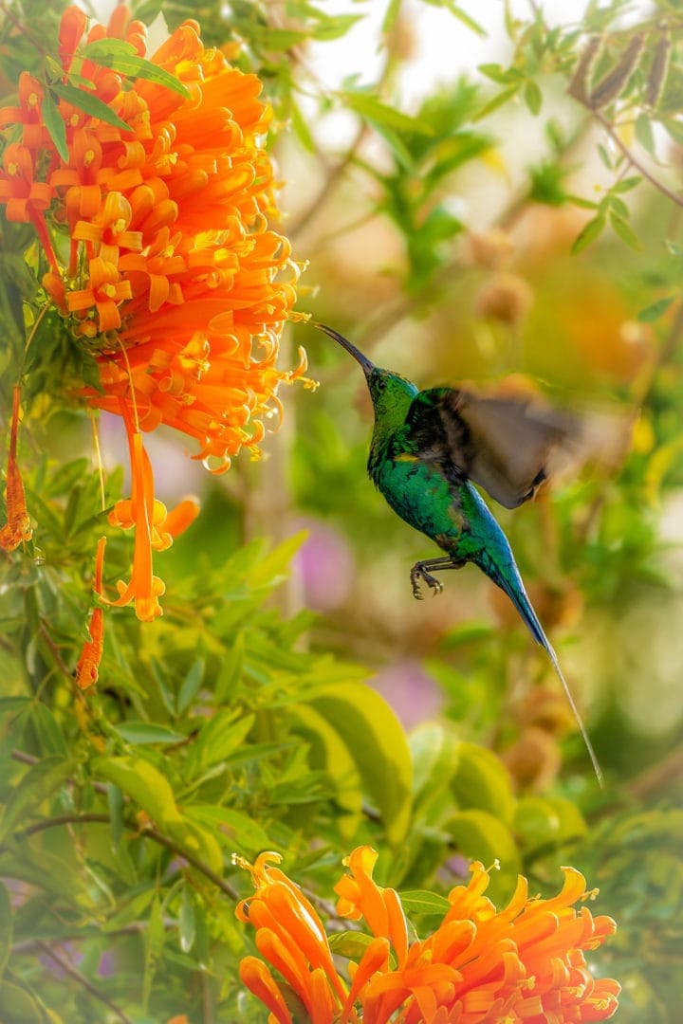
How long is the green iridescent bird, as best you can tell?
End to end, the green iridescent bird spans about 23.0 cm.
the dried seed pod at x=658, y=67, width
For the dried seed pod at x=658, y=67, the width is 0.8 cm.
